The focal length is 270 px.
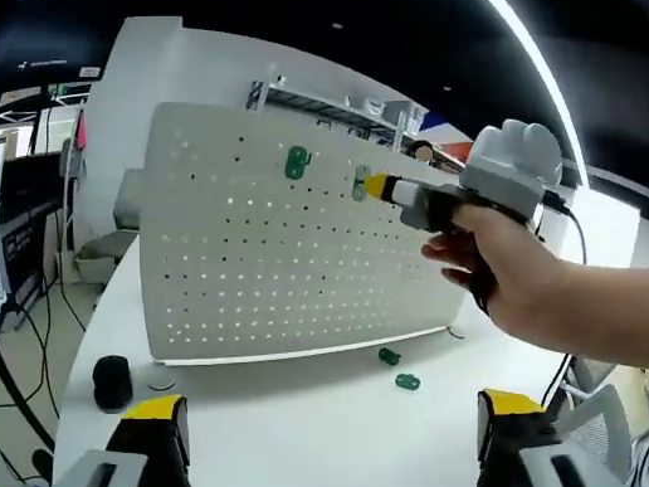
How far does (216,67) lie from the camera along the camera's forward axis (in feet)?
7.04

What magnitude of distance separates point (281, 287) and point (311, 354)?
0.507 ft

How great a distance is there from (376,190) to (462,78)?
11.209 ft

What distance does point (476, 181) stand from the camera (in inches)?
6.72

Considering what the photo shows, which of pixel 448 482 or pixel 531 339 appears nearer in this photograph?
pixel 531 339

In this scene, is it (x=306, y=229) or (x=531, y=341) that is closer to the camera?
(x=531, y=341)

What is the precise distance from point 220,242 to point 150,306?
0.14 m

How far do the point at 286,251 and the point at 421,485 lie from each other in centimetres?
36.9

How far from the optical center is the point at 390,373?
435 millimetres

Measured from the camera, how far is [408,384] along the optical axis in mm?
395

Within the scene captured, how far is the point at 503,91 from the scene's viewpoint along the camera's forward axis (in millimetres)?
2393

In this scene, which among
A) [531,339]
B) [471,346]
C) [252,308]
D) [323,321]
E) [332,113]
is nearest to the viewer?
[531,339]

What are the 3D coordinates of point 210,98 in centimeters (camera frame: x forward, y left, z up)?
(225.0, 114.9, 150.2)

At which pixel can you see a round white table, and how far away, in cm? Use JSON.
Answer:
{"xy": [291, 427], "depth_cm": 28.6}

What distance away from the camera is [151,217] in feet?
0.90

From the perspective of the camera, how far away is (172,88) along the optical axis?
2.00 meters

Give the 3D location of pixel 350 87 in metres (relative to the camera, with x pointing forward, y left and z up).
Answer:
(2.841, -0.298, 1.914)

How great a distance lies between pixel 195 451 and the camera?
0.21 metres
